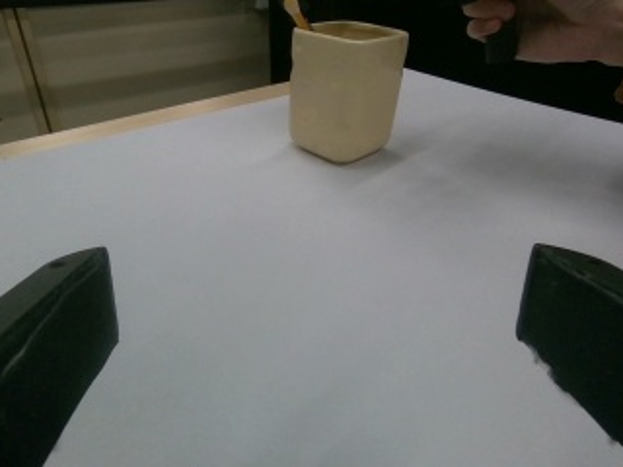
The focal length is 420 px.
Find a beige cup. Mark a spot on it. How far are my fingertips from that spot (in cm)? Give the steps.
Where the fingertips would meet: pixel (311, 262), depth ≈ 11.4 cm
Beige cup: pixel (347, 53), depth ≈ 33.7 cm
Forward = object depth - fingertip depth = 33.7 - 11.4 = 22.3 cm
Right of the fingertips ≈ 4.8 cm
Down from the fingertips ≈ -15.2 cm
Total distance = sqrt(forward^2 + right^2 + down^2) = sqrt(22.3^2 + 4.8^2 + (-15.2)^2) = 27.4 cm
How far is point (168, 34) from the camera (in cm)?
151.0
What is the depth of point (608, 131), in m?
0.489
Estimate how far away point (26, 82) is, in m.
1.282
